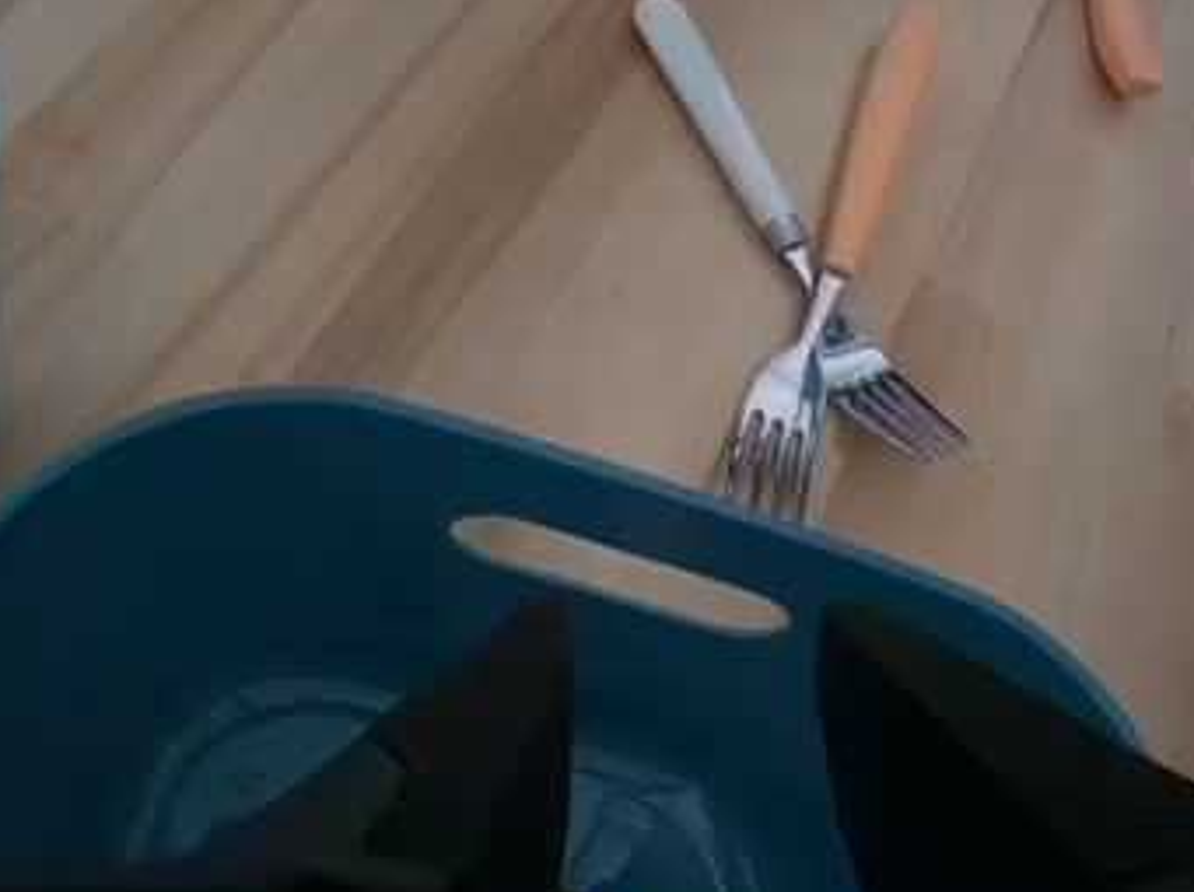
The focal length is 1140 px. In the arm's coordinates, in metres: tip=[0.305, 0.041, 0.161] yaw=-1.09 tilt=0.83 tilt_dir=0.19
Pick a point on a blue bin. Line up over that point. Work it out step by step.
Blue bin: at (208, 592)
Going straight down, the gripper lands at: (434, 845)
Offset right in the picture ≈ -0.054 m
Offset up in the picture ≈ 0.036 m
Picture right, in the arm's axes = (cos(yaw), sin(yaw)) = (cos(-1.09), sin(-1.09)) = (0.462, -0.887)
Picture up, in the arm's axes = (-sin(yaw), cos(yaw)) = (0.887, 0.462)
Move = offset right × picture right + offset up × picture up = -0.054 × (0.462, -0.887) + 0.036 × (0.887, 0.462) = (0.007, 0.065) m
Target = tip + move = (0.305, 0.041) + (0.007, 0.065) = (0.312, 0.106) m
Length of the move = √(0.007² + 0.065²) = 0.065 m
Lined up to begin with (within 0.02 m)? 0.065 ≥ 0.02, so no
